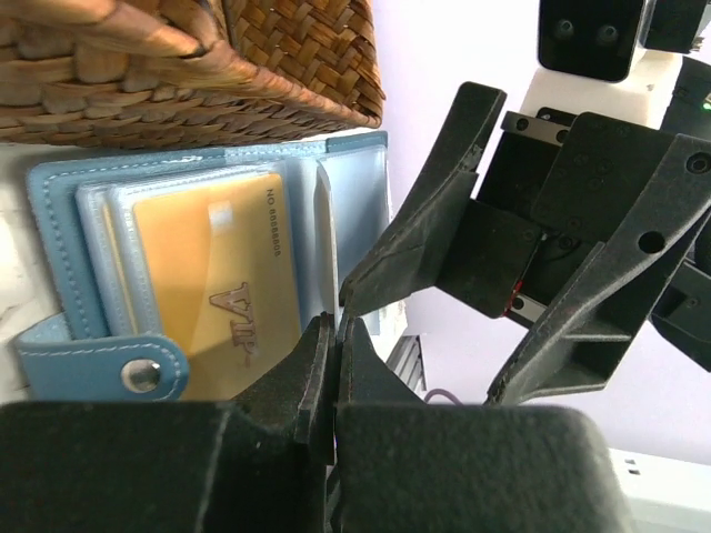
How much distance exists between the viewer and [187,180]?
4.98 inches

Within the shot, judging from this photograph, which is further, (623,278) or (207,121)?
(623,278)

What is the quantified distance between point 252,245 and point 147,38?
89mm

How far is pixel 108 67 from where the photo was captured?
0.233 feet

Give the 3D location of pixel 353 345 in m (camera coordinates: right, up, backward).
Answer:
(-0.001, -0.019, -0.113)

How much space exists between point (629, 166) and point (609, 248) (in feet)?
0.151

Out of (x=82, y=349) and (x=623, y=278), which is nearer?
(x=82, y=349)

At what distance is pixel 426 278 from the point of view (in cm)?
21.7

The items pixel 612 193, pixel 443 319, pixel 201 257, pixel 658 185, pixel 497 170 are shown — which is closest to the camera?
pixel 201 257

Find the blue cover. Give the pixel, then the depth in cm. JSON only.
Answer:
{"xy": [52, 240], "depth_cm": 11.2}

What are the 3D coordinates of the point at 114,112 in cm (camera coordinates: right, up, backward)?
(-5.3, 3.5, -9.3)

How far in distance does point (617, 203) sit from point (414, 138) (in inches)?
18.95

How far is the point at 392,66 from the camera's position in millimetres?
622

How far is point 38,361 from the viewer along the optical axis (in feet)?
0.359

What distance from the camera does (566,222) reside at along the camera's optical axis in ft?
0.622

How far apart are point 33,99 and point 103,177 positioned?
0.040 m

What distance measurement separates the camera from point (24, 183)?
12.0 centimetres

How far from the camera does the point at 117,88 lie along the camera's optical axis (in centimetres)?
8.0
